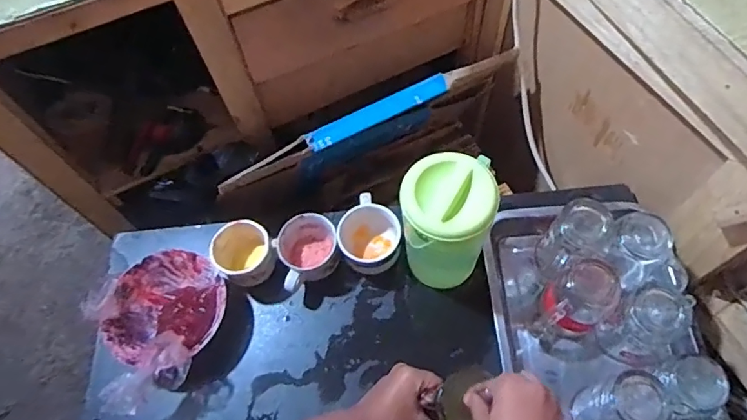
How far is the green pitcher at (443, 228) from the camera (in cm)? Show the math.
Edges: (447, 151), (447, 290)
Real size: about 17.3 cm
Apparent size = 290 - 151 = 139 px
Focal length: about 520 px
Distance = focal length * real size / apparent size = 520 * 17.3 / 139 = 64.7 cm
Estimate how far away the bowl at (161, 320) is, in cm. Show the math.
Edges: (196, 253), (125, 365)
Real size: about 17.3 cm
Apparent size = sqrt((196 - 125)^2 + (365 - 253)^2) = 133 px
Distance = focal length * real size / apparent size = 520 * 17.3 / 133 = 67.6 cm
